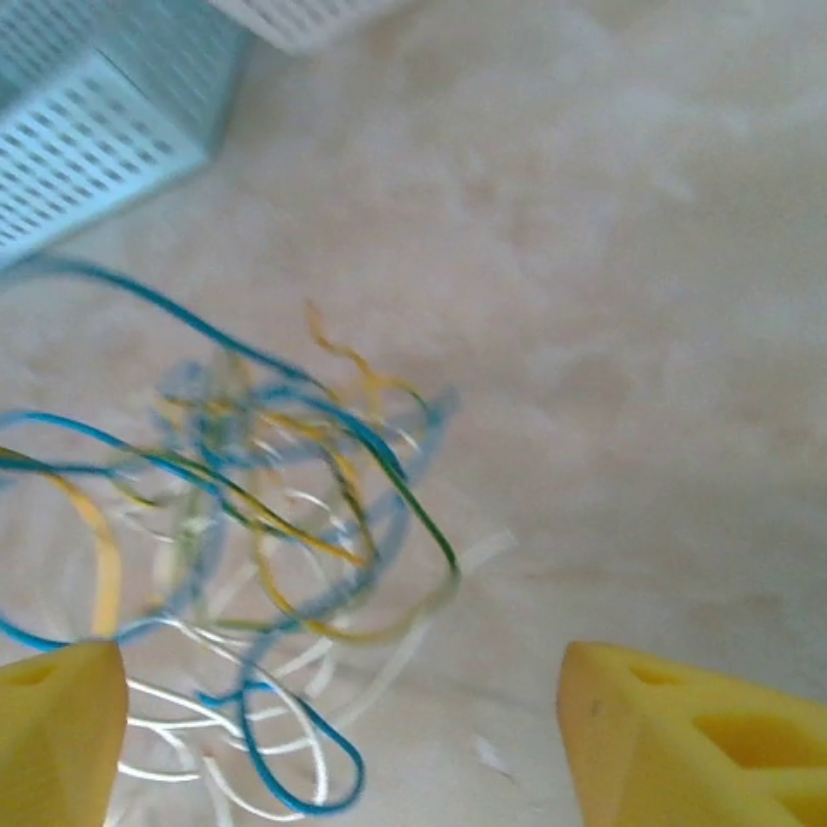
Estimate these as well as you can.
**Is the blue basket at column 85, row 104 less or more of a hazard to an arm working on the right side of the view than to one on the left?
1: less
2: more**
1: less

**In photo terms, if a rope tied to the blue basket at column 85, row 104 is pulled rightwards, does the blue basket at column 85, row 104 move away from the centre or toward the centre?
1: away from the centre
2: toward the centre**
2: toward the centre

